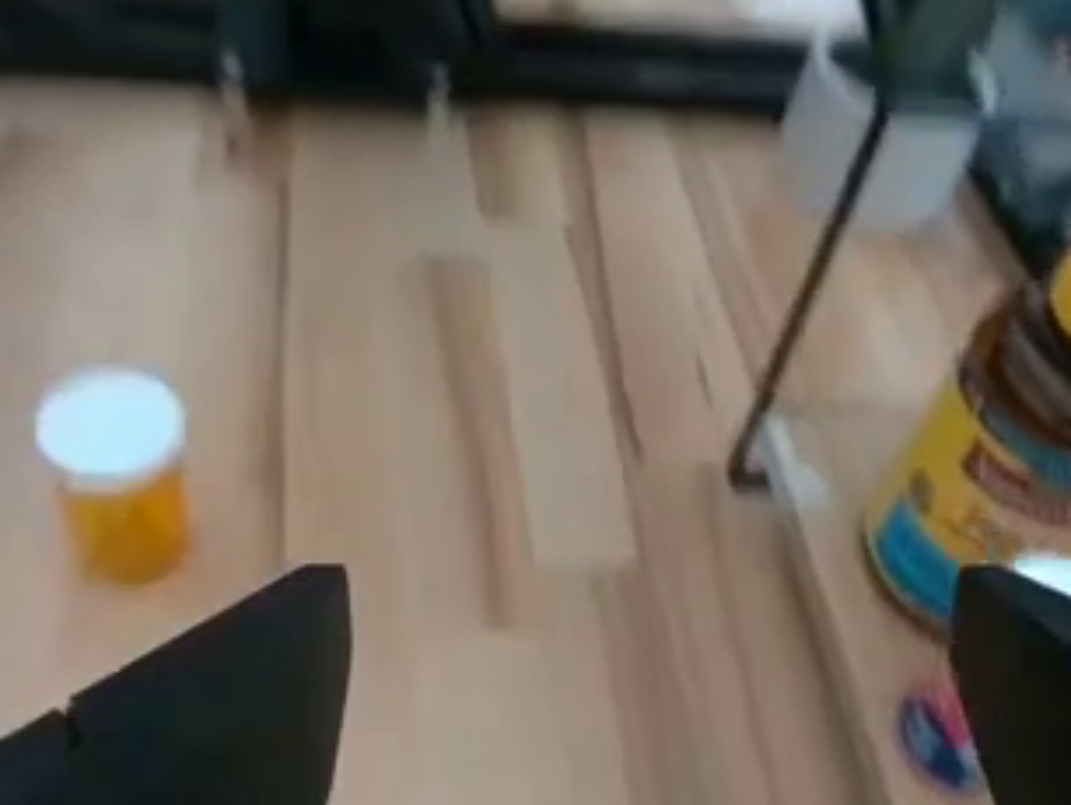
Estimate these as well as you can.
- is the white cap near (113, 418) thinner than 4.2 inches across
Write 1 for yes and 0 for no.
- 1
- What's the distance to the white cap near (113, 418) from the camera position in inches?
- 14.3 inches
